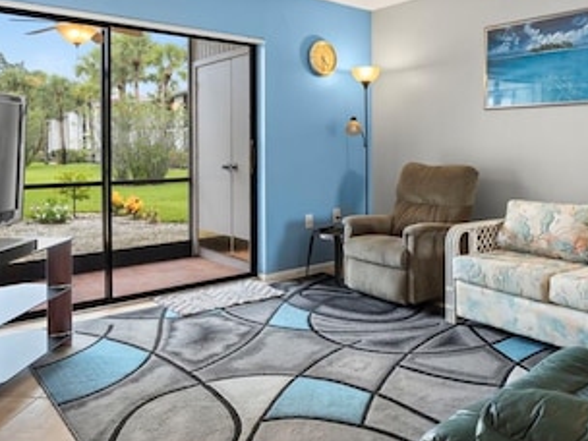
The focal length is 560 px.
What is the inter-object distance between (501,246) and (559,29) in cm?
160

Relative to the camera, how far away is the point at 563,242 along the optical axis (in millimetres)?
3457

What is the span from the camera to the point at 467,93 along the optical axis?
14.5 feet

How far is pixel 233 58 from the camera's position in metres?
4.83

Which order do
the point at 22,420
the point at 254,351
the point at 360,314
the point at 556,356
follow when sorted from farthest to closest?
the point at 360,314 → the point at 254,351 → the point at 22,420 → the point at 556,356

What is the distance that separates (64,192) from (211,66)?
1716 mm

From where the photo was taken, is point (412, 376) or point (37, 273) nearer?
point (412, 376)

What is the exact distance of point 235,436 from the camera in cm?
232

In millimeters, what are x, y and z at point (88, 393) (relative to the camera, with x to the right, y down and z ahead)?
(-949, 787, 2748)

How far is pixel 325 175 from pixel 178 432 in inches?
122

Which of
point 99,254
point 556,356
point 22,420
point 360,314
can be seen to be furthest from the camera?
point 99,254

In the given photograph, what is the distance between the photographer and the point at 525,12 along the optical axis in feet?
13.0

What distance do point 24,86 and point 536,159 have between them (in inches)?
145

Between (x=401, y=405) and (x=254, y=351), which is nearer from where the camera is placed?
(x=401, y=405)

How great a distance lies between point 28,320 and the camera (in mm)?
3791

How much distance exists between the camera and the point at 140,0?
3.87 meters

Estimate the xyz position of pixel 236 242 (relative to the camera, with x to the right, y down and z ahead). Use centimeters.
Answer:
(-51, 18, 514)

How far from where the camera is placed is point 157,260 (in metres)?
5.32

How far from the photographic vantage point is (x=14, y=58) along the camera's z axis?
146 inches

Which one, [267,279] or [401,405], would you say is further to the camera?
[267,279]

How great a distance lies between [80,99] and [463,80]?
2.98 metres

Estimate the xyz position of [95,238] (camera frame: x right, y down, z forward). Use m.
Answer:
(-1.50, 0.12, 4.38)

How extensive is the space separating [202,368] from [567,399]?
6.99 feet
